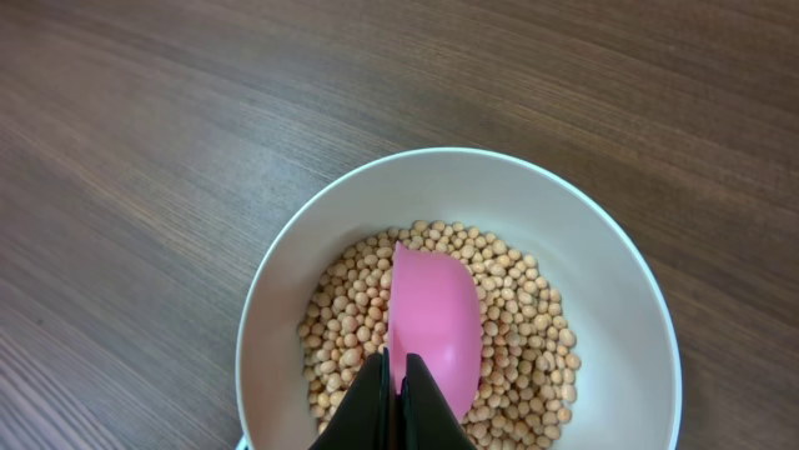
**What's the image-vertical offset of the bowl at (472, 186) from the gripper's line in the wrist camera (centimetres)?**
0.7 centimeters up

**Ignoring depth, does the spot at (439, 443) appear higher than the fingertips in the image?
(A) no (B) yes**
A

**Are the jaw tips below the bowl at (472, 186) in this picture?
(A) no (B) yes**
B

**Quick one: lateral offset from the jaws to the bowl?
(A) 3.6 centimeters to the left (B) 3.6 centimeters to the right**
B

